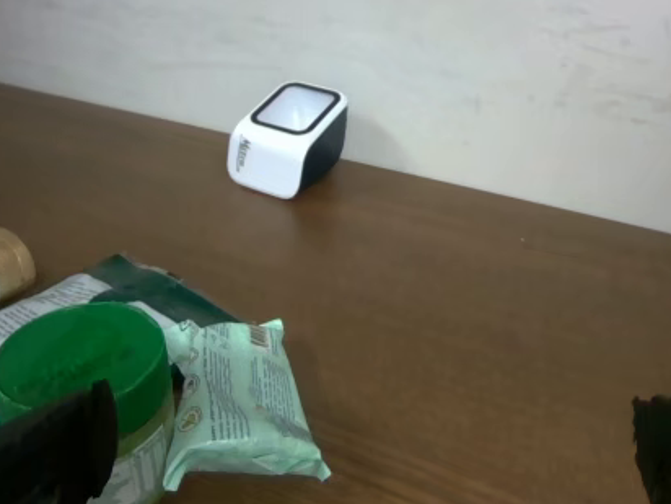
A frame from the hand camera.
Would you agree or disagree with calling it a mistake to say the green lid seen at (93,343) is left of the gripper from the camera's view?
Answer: Disagree
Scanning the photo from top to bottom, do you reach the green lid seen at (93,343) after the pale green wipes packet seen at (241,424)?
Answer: No
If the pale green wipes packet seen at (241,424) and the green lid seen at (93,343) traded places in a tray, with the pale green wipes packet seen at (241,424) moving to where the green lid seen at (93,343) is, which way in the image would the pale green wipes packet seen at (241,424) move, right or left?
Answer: Left
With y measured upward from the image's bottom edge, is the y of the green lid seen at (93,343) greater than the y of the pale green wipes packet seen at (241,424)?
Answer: Yes
